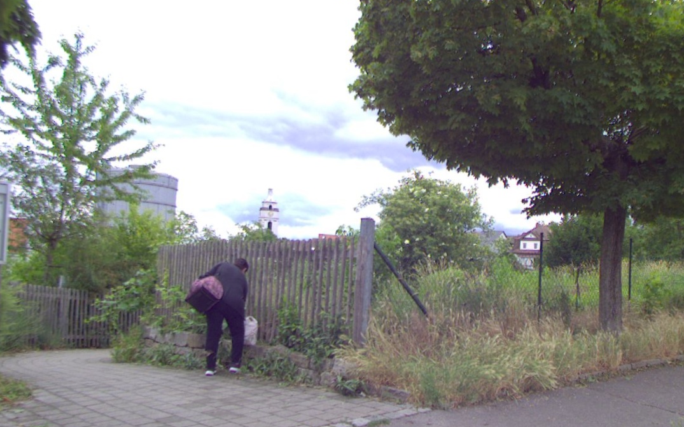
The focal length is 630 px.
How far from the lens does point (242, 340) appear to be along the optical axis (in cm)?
753

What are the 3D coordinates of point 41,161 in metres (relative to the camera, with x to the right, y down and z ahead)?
(-6.63, -1.09, 14.38)

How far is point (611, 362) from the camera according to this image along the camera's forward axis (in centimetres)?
748

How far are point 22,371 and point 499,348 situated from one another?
6375 millimetres

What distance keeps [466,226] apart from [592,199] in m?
12.5

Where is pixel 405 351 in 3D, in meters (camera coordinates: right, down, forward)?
(0.71, 1.46, 6.82)

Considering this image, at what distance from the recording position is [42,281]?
14.9 meters

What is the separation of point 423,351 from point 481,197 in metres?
15.9

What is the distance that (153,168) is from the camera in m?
14.3

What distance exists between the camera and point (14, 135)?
1610 centimetres

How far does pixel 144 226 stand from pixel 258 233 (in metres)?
5.99

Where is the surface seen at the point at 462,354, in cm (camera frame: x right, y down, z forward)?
(133, 149, 681)

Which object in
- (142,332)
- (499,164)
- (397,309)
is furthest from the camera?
(142,332)

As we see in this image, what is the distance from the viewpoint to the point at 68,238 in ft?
48.5

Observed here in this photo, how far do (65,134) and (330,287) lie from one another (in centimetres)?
995

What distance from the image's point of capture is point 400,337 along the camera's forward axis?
6981mm

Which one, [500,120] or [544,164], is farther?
[544,164]

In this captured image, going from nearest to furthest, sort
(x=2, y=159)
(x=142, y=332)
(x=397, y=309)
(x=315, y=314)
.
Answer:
(x=315, y=314) < (x=397, y=309) < (x=142, y=332) < (x=2, y=159)

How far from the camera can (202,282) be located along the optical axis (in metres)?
7.24

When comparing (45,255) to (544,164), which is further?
(45,255)

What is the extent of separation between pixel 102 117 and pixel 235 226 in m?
8.76

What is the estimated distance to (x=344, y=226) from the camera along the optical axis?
38.4 ft

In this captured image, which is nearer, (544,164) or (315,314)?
(315,314)
